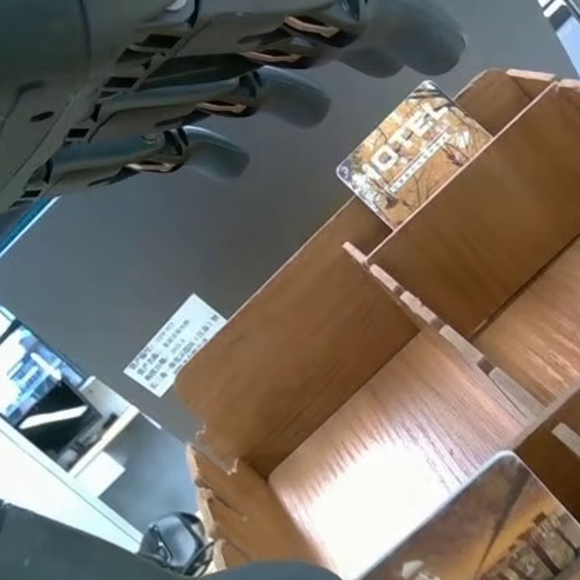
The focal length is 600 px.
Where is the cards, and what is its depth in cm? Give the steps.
Position in the image: (413, 155)
Edges: (364, 202), (458, 108)
Apparent size = sqrt((458 - 364)^2 + (202 - 108)^2) = 133 px
True size ≈ 5.2 cm
Distance = focal length * true size / apparent size = 600 * 5.2 / 133 = 23.5 cm
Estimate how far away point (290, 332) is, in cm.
24.8
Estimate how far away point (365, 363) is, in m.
0.254
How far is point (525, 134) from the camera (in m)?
0.216
